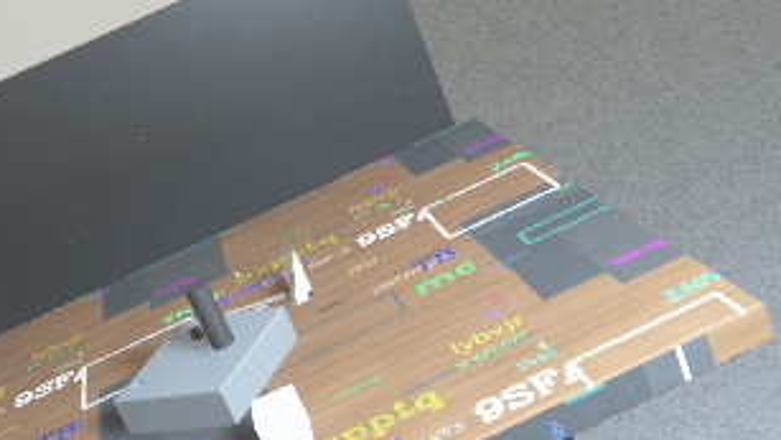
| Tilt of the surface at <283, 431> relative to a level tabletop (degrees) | 90° |
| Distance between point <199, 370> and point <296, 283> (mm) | 147 millimetres |
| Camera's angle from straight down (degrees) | 68° |
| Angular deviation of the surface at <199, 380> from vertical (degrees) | 89° |
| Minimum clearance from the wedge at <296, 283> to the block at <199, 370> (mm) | 58 millimetres |
